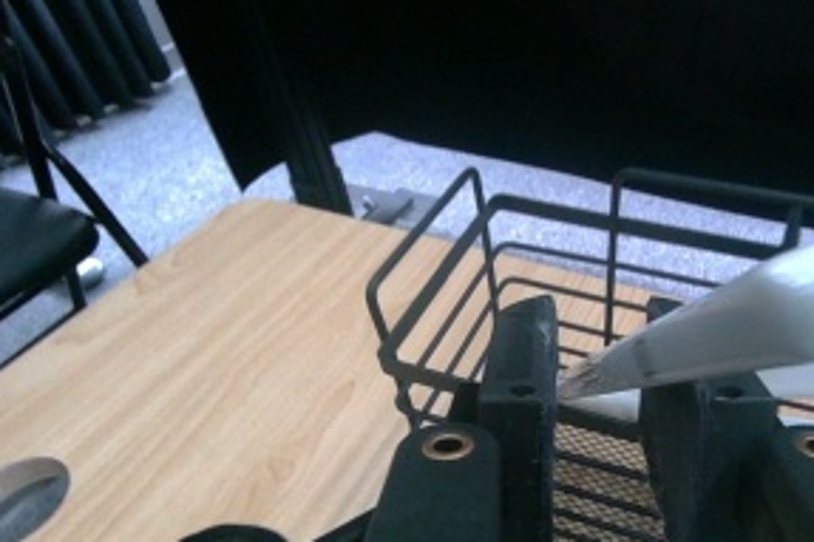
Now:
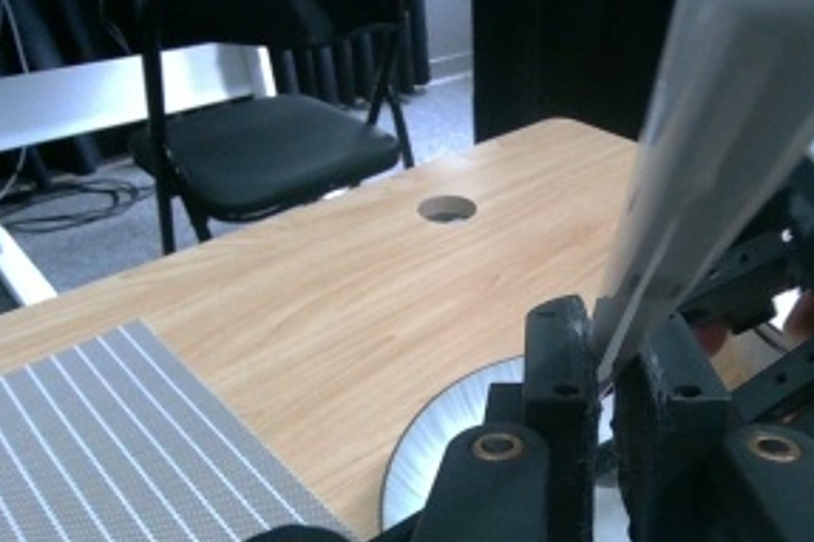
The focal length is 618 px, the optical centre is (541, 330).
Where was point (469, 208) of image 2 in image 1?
[55, 493]
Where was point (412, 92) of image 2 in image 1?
[151, 92]
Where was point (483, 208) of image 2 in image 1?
[82, 478]
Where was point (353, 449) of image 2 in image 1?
out of view
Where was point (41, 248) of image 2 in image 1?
out of view
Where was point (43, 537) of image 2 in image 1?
out of view
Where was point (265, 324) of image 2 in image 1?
out of view
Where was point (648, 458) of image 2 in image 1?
on the gripper
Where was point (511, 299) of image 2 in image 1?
out of view
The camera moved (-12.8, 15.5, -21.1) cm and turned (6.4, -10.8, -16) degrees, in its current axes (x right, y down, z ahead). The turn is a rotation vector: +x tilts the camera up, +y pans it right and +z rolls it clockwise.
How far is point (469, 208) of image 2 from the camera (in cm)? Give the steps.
Match in image 1: (55, 493)
Lens distortion: small
With the camera's turn undone = (55, 493) rotated by (-6.4, 10.8, 16) degrees = (181, 430)
Disparity in x = 181 - 469 = -288 px
Pixels from centre = 181 - 541 = -360 px
Depth = (focal length * move right - pixels from centre * move ahead) / disparity = (618 * (-12.8) - (-360) * (-21.1)) / (-288) = (-7910.4 - 7596) / (-288) = -15506.4 / (-288) = 53.8 cm
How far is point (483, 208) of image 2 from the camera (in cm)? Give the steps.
Match in image 1: (82, 478)
Lens distortion: small
With the camera's turn undone = (82, 478) rotated by (-6.4, 10.8, 16) degrees = (205, 424)
Disparity in x = 205 - 483 = -278 px
Pixels from centre = 205 - 541 = -336 px
Depth = (focal length * move right - pixels from centre * move ahead) / disparity = (618 * (-12.8) - (-336) * (-21.1)) / (-278) = (-7910.4 - 7089.6) / (-278) = -15000 / (-278) = 54.0 cm
